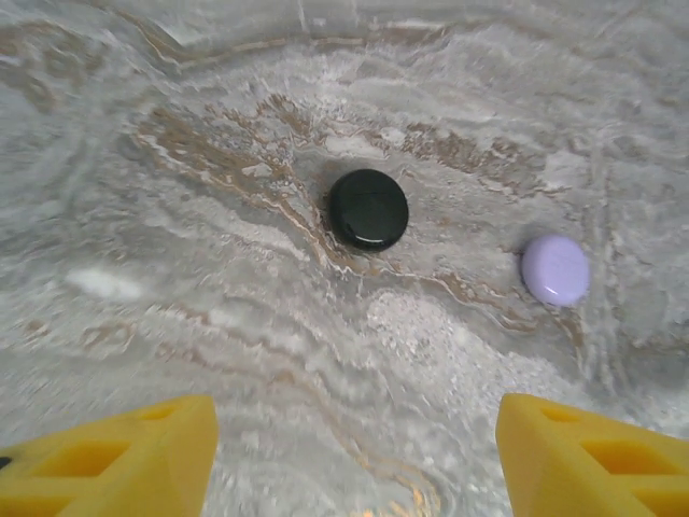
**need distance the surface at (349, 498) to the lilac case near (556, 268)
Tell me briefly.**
Best guess: 191 mm.

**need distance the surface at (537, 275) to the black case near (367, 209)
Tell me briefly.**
Best guess: 126 mm.

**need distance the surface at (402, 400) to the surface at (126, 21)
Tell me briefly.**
Best guess: 262 mm.

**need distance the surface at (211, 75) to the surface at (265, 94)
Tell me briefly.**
Best guess: 31 mm.

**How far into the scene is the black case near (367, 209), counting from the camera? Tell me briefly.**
Estimated at 239 mm.

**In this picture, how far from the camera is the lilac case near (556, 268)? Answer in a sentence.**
The camera is 279 mm from the lilac case near (556, 268).

